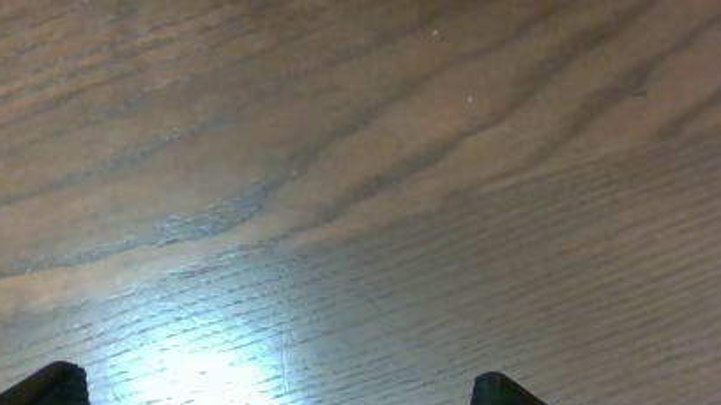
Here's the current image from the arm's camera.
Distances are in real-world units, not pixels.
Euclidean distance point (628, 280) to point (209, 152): 0.167 m
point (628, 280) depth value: 0.237 m
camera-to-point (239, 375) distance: 0.223 m
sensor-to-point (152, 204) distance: 0.205 m
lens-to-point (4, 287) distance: 0.203 m
